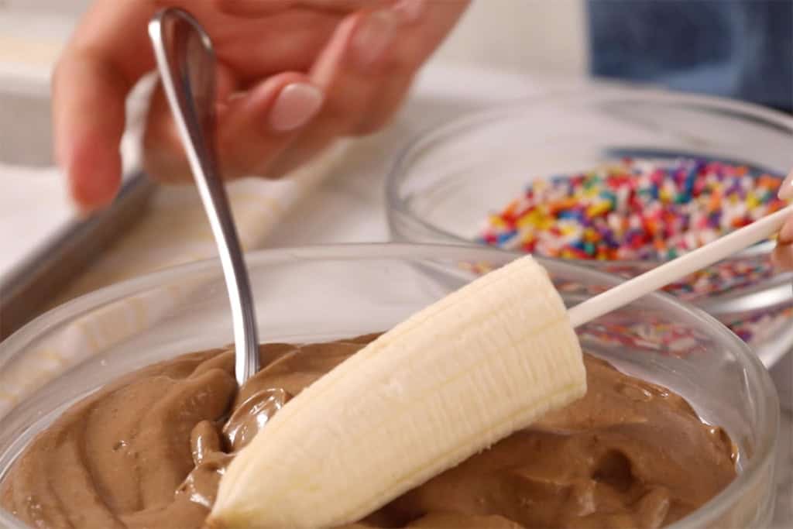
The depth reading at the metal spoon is 49.2 cm.
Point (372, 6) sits 58.7 cm from the camera.
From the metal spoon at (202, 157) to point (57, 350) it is 8.3 cm.
